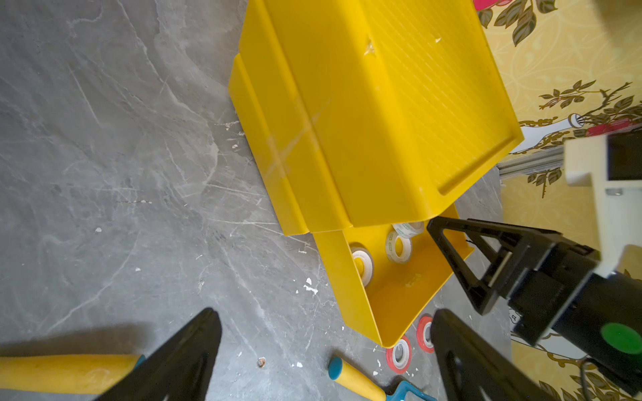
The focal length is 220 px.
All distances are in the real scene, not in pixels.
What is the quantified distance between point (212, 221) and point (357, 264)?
0.183 m

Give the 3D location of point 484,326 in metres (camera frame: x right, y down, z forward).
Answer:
(0.373, 0.287, 0.517)

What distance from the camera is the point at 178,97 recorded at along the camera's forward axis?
0.907 feet

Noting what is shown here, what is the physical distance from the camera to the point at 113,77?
0.808 ft

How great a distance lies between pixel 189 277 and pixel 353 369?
9.61 inches

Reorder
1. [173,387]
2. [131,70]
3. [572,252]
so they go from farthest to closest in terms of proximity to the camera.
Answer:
[131,70], [572,252], [173,387]

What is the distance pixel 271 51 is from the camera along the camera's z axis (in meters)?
0.185

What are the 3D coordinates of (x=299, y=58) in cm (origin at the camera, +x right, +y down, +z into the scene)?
(-1.7, -9.2, 16.2)

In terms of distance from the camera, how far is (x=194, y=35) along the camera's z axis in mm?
301

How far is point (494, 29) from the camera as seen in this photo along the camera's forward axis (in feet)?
1.369

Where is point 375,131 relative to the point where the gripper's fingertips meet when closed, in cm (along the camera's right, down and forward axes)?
(3.0, -8.4, 3.3)

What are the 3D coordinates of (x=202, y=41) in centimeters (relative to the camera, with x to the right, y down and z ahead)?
(-16.4, -19.5, 30.5)

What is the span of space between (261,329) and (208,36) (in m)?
0.373

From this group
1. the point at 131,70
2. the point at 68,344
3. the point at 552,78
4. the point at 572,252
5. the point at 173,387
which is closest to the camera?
the point at 173,387

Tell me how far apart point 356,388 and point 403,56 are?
0.365 m

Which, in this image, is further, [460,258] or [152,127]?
[152,127]

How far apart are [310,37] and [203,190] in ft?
0.679

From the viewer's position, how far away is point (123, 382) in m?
0.062

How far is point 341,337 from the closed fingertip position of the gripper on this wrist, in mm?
277

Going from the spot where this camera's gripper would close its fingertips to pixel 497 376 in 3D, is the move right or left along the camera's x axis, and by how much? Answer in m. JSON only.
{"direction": "right", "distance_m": 0.047}

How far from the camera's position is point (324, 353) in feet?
1.024

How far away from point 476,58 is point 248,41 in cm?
21.6

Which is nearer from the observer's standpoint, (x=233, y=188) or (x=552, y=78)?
(x=233, y=188)

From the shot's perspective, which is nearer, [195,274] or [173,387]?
[173,387]

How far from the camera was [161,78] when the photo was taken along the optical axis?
0.271 metres

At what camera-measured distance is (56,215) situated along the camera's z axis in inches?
8.11

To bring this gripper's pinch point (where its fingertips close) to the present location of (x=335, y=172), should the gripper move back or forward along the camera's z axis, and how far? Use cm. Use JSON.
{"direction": "forward", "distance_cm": 7.6}
